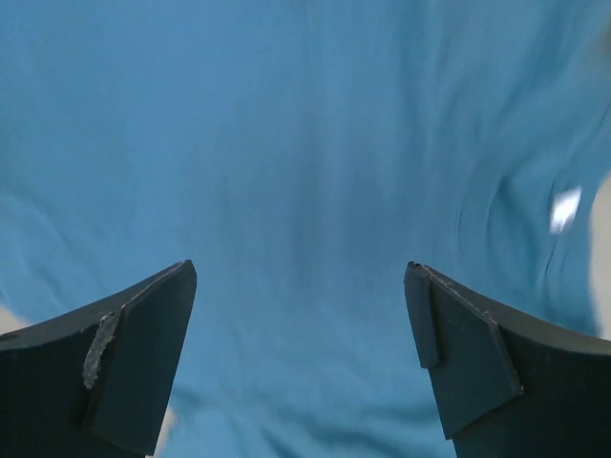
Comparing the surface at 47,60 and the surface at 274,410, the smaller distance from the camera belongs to the surface at 274,410.
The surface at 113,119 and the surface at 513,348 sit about 36cm from each other.
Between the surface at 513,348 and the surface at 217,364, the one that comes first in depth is the surface at 513,348.
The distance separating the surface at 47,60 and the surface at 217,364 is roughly 32cm.
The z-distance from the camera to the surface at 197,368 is 32cm.
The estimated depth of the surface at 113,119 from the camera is 33cm.
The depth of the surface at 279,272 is 30cm.
